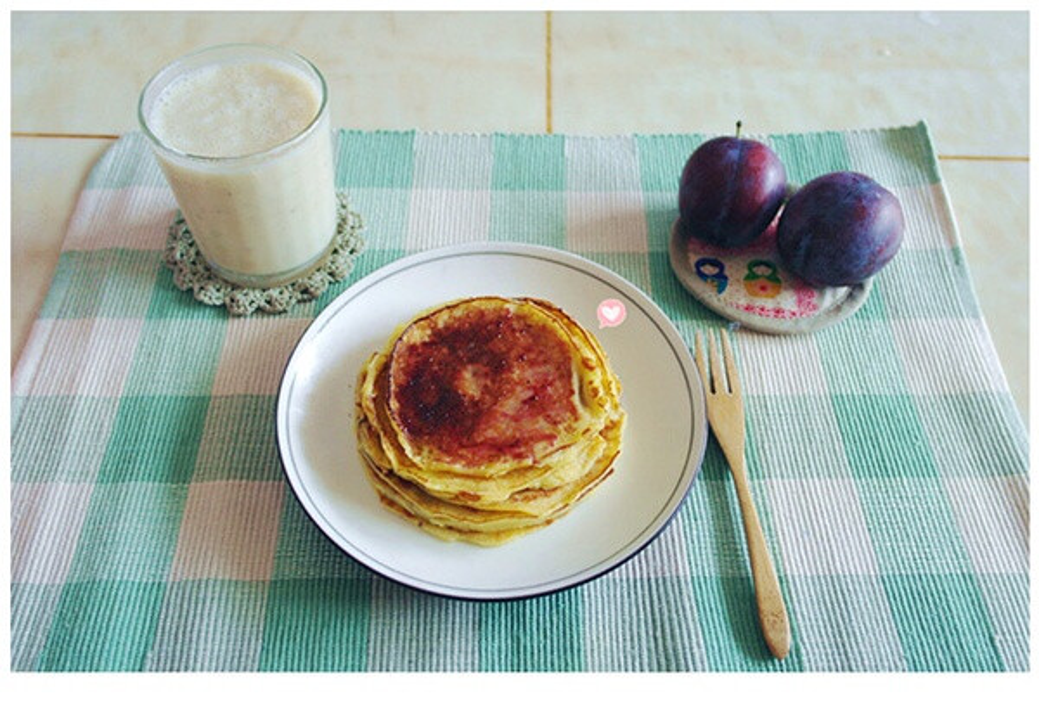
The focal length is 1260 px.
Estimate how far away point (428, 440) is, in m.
0.542
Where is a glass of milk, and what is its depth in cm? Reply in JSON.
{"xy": [246, 158], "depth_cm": 58.8}
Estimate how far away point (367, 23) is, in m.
0.834
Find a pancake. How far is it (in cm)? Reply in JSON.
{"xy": [487, 417], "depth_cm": 54.4}
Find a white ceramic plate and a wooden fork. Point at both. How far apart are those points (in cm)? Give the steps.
White ceramic plate: pixel (548, 547), depth ≈ 54.0 cm
Wooden fork: pixel (735, 452), depth ≈ 58.6 cm
Offset in the image plane ≈ 9.5 cm
Depth offset = 58.6 − 54.0 = 4.6 cm
Distance = √(offset in the image plane² + depth offset²) = √(9.5² + 4.6²) = 10.6 cm
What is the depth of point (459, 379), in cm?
55.7
